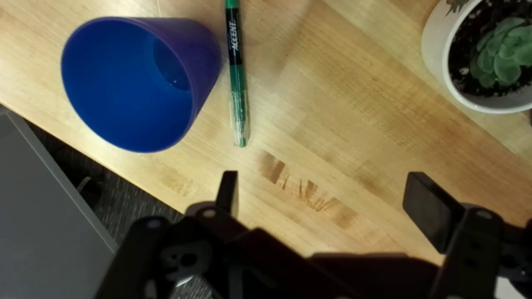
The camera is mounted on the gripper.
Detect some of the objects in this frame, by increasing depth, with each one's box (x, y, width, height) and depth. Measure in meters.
- potted succulent plant: [422, 0, 110, 113]; 0.184 m
- blue plastic cup: [62, 17, 159, 135]; 0.243 m
- green highlighter pen: [225, 0, 25, 147]; 0.262 m
- gray cabinet: [0, 107, 117, 192]; 1.316 m

